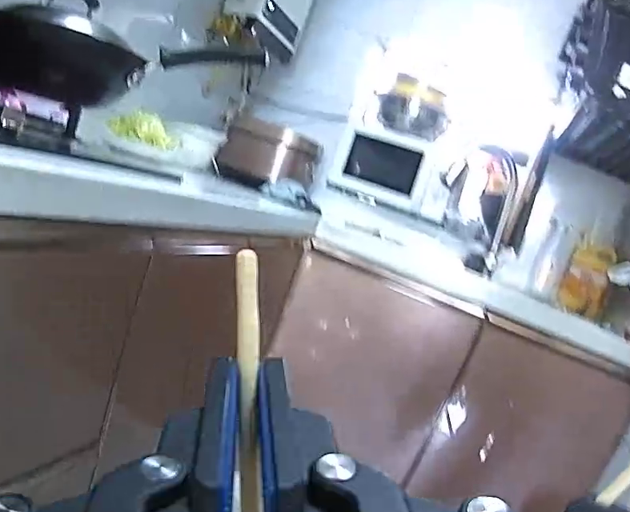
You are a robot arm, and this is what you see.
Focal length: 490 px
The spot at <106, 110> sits 112 centimeters from the camera.
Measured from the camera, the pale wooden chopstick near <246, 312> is 12 centimeters away.
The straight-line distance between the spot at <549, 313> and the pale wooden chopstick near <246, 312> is 103 centimeters.
